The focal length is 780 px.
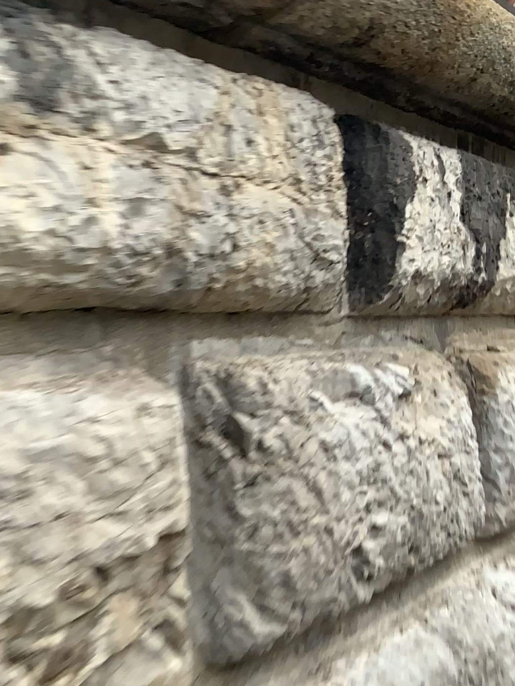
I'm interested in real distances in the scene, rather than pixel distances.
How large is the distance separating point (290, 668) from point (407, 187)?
2.56ft

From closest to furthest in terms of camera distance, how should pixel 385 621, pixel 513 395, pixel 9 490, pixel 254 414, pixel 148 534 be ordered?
pixel 9 490 < pixel 148 534 < pixel 254 414 < pixel 385 621 < pixel 513 395

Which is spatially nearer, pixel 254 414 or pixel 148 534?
pixel 148 534

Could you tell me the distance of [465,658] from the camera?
4.26 ft

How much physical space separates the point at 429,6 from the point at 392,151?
0.23 meters

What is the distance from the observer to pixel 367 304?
1.33 m

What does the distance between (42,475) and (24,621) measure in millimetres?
130

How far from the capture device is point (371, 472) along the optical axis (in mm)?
1159

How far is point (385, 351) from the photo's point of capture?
1.34 metres

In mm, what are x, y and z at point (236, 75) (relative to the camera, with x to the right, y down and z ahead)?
(-28, -352, 1003)

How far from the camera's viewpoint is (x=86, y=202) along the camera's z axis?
80cm

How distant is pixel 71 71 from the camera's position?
0.79m

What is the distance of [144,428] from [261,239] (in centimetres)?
32

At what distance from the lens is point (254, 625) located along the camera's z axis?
100 cm

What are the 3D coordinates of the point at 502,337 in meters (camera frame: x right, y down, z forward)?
(0.54, -0.01, 1.75)

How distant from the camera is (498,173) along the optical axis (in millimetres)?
1632

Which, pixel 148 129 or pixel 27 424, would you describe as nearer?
pixel 27 424

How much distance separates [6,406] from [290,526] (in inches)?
17.3

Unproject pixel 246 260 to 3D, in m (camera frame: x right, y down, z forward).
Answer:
(-0.01, -0.11, 1.01)

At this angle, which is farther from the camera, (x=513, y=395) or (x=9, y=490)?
(x=513, y=395)

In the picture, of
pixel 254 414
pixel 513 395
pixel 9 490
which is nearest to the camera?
pixel 9 490

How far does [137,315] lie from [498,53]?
35.4 inches

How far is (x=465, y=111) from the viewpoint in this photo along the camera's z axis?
1.63m
